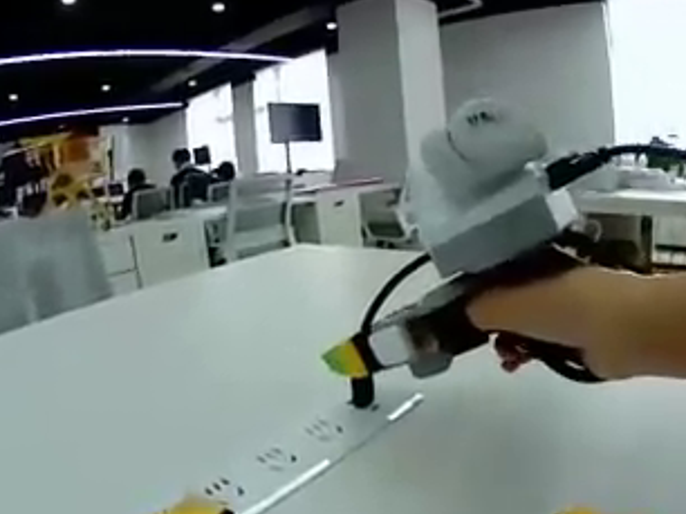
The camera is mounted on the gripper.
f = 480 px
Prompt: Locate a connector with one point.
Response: 359,389

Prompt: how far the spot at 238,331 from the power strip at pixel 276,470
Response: 11.1 in.

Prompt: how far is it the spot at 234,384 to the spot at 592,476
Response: 11.5 in.

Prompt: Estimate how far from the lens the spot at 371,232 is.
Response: 136.2 in.

